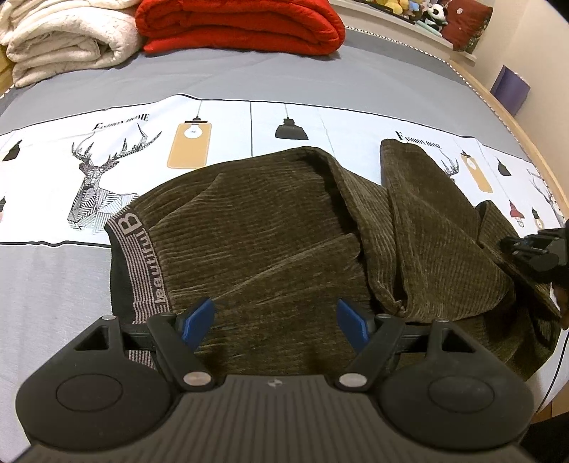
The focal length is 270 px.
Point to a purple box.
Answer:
[512,89]

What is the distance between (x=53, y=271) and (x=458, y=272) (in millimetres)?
501

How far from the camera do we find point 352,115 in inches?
19.41

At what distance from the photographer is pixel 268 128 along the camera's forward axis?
429 mm

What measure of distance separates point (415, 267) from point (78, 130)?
1.977ft

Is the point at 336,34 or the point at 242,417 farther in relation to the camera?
the point at 336,34

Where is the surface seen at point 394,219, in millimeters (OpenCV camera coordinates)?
(141, -23, 297)

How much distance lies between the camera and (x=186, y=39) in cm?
55.0

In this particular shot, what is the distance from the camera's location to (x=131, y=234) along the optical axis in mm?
264

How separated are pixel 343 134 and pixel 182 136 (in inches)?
11.21

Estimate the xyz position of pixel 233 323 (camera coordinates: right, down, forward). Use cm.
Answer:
(-4.1, 7.9, 23.7)

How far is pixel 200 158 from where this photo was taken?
1.220 feet

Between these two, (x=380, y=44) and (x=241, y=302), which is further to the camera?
(x=380, y=44)

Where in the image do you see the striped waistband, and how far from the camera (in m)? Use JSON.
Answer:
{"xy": [142, 270], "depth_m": 0.252}

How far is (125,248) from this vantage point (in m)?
0.256

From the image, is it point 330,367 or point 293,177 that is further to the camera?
point 293,177

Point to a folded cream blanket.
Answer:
[60, 36]

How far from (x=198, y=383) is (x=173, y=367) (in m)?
0.011

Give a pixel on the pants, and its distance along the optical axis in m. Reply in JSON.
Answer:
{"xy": [267, 232], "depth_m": 0.309}

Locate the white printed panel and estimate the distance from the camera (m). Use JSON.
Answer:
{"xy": [231, 118], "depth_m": 0.433}

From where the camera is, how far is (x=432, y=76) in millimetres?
782

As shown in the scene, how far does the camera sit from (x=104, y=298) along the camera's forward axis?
24.9 centimetres

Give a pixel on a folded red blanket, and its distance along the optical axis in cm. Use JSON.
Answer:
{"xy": [242, 25], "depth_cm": 53.0}
